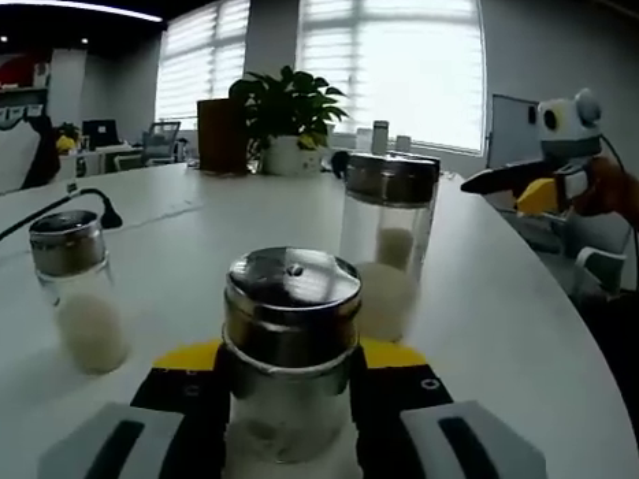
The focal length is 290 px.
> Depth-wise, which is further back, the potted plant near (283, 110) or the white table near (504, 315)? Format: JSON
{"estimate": "potted plant"}
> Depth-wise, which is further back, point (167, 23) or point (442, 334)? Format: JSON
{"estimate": "point (167, 23)"}
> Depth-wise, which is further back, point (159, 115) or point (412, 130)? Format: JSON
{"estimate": "point (159, 115)"}
